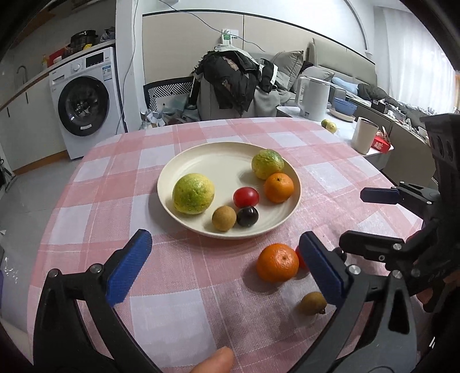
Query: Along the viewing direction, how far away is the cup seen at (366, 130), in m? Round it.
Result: Roughly 0.50 m from the viewpoint.
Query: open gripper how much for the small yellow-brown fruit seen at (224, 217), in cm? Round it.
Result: About 3 cm across.
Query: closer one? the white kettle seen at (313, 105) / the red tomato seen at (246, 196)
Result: It looks like the red tomato is nearer.
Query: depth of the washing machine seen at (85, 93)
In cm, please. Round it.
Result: I'd estimate 95 cm.
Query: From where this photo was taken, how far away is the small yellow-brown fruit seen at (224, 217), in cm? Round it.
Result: Roughly 18 cm from the viewpoint.
